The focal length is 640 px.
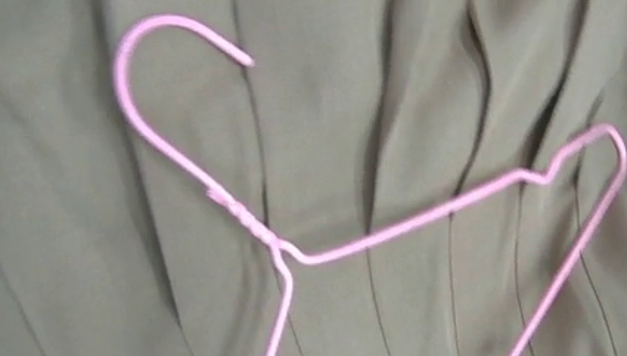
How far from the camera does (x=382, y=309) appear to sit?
0.323 metres

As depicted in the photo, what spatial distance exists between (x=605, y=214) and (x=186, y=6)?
27.1 centimetres

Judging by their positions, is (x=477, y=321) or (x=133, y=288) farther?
(x=477, y=321)

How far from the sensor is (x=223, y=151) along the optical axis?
0.280m

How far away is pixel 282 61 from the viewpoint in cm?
28.2

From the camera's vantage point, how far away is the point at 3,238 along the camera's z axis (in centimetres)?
24.8

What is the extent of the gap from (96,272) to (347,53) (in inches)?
5.60

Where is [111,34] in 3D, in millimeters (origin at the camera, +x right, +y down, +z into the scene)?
(-75, -53, 249)

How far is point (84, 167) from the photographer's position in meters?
0.258

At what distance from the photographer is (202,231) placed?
0.279 m

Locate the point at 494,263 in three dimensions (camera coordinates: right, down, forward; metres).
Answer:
(0.104, 0.049, 0.354)

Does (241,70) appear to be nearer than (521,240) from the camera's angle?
Yes

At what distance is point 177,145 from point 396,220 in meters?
0.114

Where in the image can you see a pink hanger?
(282,253)

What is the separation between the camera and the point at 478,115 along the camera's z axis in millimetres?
325

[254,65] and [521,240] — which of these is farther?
[521,240]

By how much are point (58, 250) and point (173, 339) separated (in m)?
0.062

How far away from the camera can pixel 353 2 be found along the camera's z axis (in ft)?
0.942
